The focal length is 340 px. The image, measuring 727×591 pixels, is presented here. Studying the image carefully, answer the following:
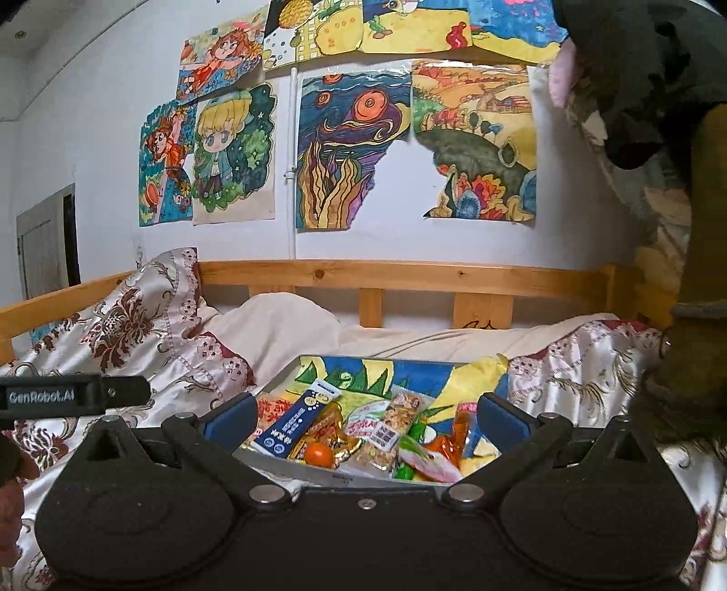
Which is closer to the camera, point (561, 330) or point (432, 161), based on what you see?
point (561, 330)

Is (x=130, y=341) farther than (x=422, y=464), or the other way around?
(x=130, y=341)

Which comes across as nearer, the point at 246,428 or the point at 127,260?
the point at 246,428

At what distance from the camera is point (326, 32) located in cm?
59.1

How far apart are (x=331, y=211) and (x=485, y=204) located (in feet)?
1.083

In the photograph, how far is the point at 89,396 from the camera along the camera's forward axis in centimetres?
11.2

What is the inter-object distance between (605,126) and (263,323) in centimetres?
64.9

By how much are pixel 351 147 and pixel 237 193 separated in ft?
0.997

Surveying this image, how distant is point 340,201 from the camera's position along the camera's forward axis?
714 millimetres

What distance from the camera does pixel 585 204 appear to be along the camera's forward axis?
58.4 cm

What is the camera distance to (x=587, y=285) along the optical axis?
57.2cm

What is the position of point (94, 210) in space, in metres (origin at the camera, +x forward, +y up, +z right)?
(0.911, 0.384, -1.006)

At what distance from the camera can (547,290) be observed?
596 mm

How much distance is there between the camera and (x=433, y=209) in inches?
26.60

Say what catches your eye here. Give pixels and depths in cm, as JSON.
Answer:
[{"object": "snack tray", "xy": [291, 471], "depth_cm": 35.8}, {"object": "small orange", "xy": [318, 453], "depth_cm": 34.8}]

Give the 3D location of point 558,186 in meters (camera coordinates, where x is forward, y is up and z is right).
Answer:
(0.593, 0.267, 0.398)

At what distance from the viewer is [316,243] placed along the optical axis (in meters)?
0.751

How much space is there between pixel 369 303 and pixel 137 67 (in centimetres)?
116.4
